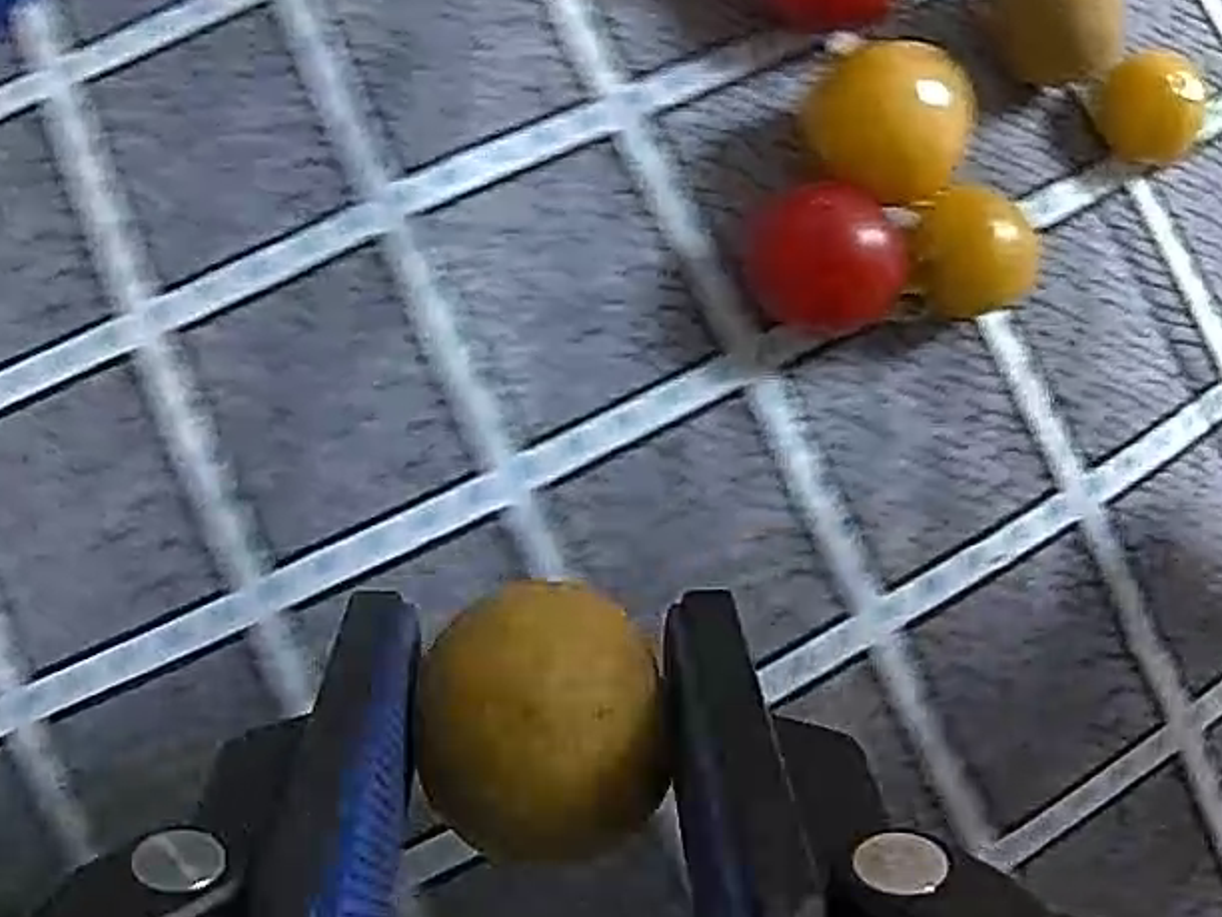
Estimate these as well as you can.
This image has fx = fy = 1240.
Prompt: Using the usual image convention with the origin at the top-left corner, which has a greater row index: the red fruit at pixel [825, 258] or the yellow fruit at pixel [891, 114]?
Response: The red fruit

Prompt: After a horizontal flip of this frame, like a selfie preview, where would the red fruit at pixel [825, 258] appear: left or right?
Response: Left

